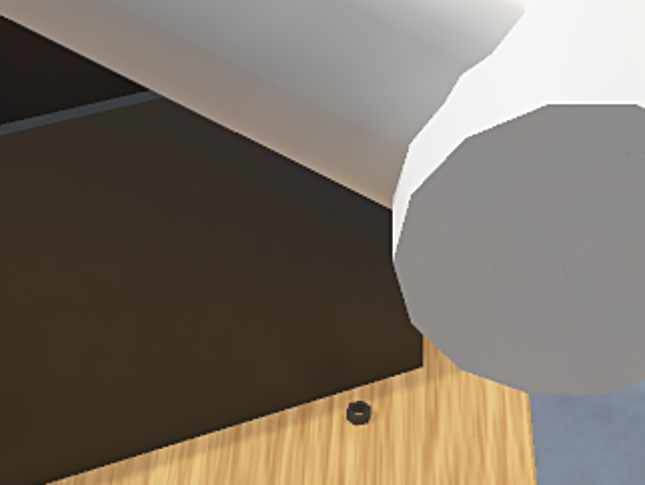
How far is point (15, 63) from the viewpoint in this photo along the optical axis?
1.00 m

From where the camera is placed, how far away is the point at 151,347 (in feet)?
2.74

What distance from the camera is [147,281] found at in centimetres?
80.9

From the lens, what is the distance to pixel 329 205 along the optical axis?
32.64 inches

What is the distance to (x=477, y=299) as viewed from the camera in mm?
328
